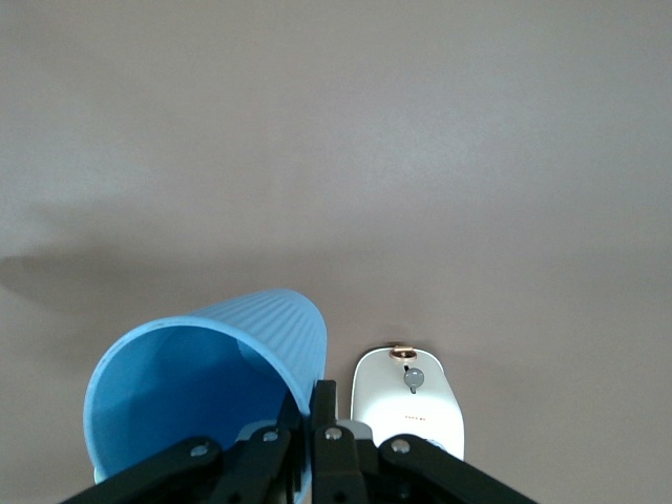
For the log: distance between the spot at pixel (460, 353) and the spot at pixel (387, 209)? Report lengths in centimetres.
That's roughly 25.0 cm.
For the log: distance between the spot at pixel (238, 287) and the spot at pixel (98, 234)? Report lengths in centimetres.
That's roughly 23.4 cm.
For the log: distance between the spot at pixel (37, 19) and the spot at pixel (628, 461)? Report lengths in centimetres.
That's roughly 112.0 cm.
